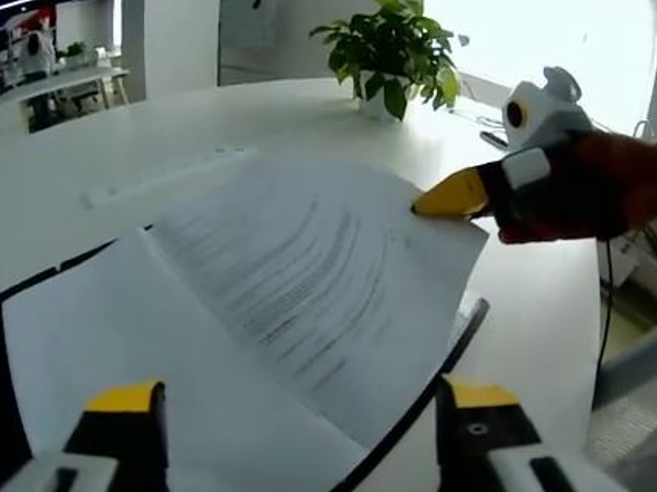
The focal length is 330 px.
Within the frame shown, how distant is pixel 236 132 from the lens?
0.608 metres

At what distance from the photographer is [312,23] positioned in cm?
242.9

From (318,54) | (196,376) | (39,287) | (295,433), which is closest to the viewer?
(295,433)

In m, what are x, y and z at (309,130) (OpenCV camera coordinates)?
(-0.038, -0.242, 0.656)

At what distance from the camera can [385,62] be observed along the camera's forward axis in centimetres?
69.1

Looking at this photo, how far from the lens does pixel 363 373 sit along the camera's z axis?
214 mm

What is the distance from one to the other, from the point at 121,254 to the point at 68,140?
53.0 cm

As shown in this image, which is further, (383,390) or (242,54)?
(242,54)

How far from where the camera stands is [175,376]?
0.627 feet

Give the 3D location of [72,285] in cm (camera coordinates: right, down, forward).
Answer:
(-23.8, 4.0, 23.6)

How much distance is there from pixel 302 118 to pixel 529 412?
72.2 centimetres

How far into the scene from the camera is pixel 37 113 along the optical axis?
2.565 m

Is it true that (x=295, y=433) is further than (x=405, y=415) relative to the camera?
No

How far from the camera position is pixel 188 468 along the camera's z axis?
144 millimetres

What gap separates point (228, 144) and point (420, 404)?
516mm

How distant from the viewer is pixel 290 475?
0.152 metres

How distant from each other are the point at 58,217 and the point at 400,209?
1.349ft
